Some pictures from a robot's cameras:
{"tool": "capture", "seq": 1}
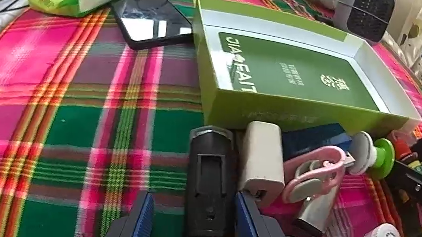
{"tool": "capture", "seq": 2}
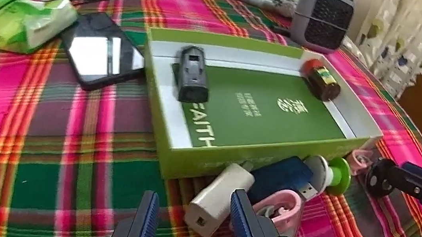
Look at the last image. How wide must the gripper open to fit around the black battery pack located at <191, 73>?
0.024 m
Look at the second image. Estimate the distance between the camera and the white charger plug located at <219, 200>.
0.130 m
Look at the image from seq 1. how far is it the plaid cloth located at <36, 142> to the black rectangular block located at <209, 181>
0.120 m
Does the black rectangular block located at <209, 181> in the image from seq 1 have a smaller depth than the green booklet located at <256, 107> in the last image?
Yes
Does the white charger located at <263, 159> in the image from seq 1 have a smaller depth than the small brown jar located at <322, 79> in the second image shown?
Yes
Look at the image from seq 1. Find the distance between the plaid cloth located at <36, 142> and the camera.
0.143 m
